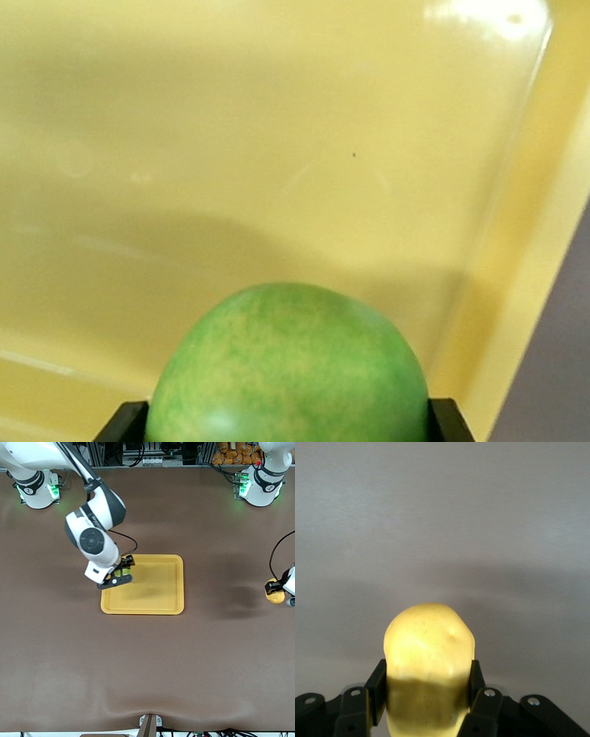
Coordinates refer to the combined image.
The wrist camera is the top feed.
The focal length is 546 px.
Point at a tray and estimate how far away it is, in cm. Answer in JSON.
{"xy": [294, 104], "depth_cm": 21.1}
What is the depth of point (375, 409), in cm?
13.2
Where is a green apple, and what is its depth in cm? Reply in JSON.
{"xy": [287, 418], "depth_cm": 12.7}
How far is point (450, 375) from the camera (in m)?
0.224
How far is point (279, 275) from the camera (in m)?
0.233
